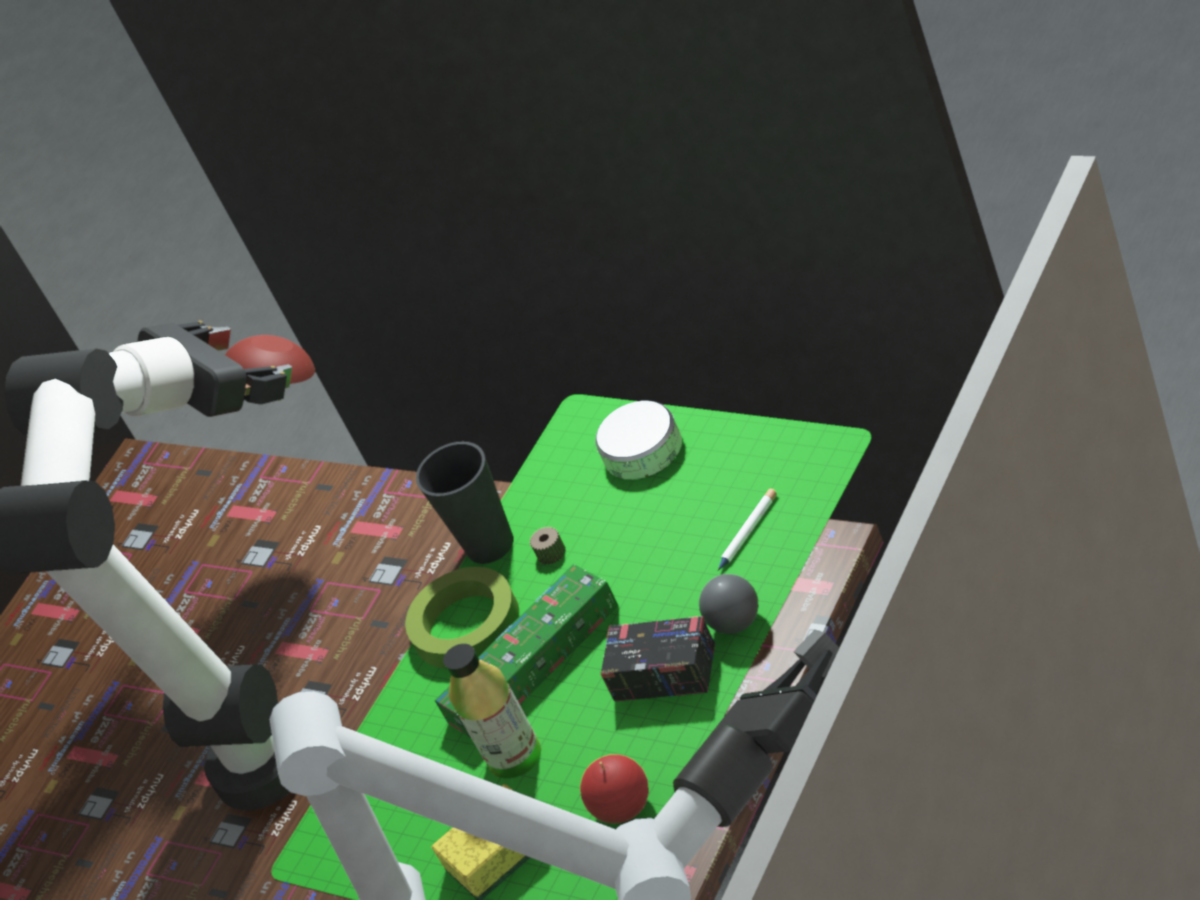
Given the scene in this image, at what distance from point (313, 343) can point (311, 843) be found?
0.962 meters

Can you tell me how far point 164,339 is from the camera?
2568 millimetres

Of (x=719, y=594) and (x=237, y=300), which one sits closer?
(x=719, y=594)

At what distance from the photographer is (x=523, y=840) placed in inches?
82.81

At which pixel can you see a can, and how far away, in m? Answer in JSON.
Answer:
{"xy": [638, 440], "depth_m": 2.703}

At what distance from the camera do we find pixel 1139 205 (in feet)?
13.771

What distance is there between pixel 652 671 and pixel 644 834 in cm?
37.9

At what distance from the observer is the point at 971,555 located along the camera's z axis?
1.956 metres

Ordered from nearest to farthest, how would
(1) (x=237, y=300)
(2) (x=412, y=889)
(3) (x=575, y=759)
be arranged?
(2) (x=412, y=889), (3) (x=575, y=759), (1) (x=237, y=300)

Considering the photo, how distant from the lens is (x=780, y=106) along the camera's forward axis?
265.8cm

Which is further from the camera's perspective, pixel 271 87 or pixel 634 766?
pixel 271 87

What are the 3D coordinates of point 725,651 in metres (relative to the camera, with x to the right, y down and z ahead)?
(0.118, 0.190, 2.509)

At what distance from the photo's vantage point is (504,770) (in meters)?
2.479

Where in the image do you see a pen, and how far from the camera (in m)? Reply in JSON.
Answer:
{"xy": [747, 528], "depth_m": 2.602}

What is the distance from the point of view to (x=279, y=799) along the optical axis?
2.559 metres

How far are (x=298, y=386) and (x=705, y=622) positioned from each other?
218.6 cm

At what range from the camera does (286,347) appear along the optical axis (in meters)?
2.660

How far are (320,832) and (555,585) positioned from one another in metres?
0.327

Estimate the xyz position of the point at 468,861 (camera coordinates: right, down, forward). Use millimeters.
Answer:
(-117, 367, 2381)
